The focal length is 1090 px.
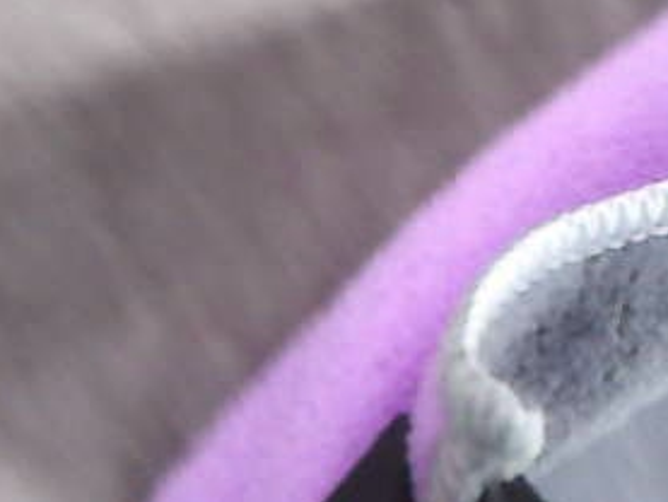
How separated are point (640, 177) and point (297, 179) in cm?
6.6

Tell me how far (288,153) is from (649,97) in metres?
0.076

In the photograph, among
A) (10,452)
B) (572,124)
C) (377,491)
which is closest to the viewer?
(377,491)

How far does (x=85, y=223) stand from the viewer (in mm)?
154

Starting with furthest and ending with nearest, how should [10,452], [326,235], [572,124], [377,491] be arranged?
[572,124]
[326,235]
[10,452]
[377,491]

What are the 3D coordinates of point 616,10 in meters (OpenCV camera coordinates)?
(0.054, -0.046, 0.206)

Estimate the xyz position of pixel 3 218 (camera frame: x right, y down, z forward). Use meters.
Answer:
(-0.043, -0.004, 0.149)

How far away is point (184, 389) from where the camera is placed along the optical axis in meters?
0.163

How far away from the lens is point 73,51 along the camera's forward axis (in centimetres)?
15.3

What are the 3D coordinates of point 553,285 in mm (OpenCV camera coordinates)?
(28, 4, 137)

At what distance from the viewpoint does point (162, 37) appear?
159mm

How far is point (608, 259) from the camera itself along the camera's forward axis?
0.148 m

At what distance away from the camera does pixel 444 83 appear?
185 mm

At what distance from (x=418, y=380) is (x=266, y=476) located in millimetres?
27

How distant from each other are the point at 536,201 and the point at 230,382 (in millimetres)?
62

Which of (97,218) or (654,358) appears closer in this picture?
(97,218)

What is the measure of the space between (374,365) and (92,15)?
67 millimetres

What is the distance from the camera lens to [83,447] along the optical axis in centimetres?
15.5

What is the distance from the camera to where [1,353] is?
149 mm

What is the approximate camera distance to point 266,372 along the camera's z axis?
0.169 metres

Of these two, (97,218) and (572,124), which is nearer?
(97,218)

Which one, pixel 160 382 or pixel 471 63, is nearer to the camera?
pixel 160 382

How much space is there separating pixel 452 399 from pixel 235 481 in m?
0.067
